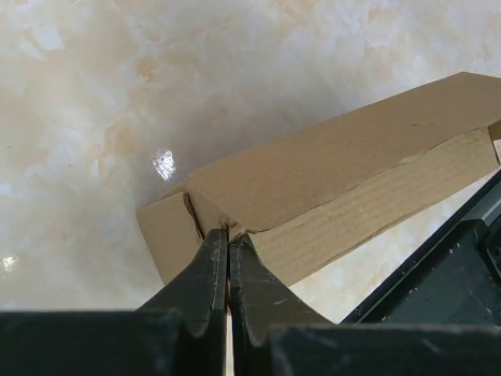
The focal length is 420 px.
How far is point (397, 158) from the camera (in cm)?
15.6
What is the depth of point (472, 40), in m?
0.387
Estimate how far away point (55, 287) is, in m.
0.218
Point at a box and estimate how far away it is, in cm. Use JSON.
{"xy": [318, 190], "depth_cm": 14.3}
